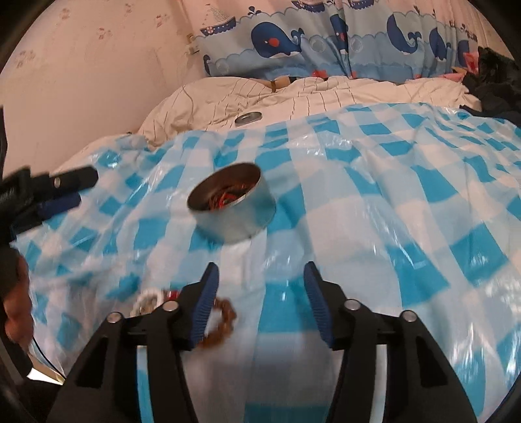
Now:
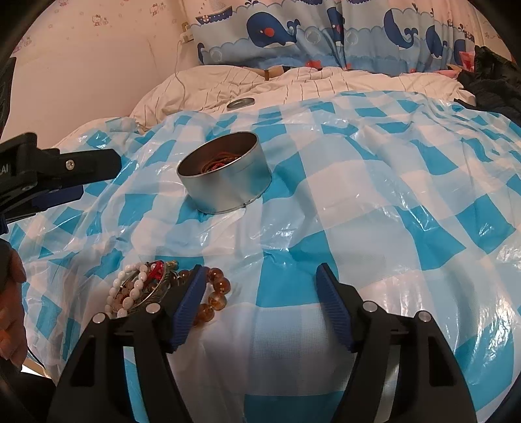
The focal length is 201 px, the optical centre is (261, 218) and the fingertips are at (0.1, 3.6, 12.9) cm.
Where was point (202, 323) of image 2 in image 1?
[210, 345]
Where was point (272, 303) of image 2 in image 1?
[272, 329]
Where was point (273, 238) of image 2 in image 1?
[275, 271]
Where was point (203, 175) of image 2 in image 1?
[211, 211]
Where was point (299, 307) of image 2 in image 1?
[295, 332]
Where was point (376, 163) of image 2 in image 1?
[373, 198]
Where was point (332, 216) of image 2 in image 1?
[327, 254]
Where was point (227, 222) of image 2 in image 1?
[235, 253]
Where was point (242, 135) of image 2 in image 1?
[246, 167]
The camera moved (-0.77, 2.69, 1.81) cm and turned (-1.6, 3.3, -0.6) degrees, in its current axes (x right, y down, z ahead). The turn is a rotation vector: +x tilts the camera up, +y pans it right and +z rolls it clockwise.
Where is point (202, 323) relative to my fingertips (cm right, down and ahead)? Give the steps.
In image 1: (210, 345)
Lens distortion: too large to triangulate
Depth ≈ 11.3 cm
Right of the camera ≈ -3.8 cm
Down from the camera ≈ 6.8 cm
From the fingertips = (right, down, depth) - fingertips = (-3.8, 6.8, 11.3) - (0.1, 3.6, 12.9) = (-3.9, 3.2, -1.6) cm
Between the fingers? no
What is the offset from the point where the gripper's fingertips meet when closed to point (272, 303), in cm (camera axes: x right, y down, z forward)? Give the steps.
In image 1: (272, 329)
Lens distortion: too large to triangulate
Depth ≈ 11.6 cm
Right of the camera ≈ 0.6 cm
Down from the camera ≈ 5.2 cm
From the fingertips = (right, down, depth) - fingertips = (0.6, 5.2, 11.6) - (0.1, 3.6, 12.9) = (0.5, 1.6, -1.3) cm
Between the fingers? maybe
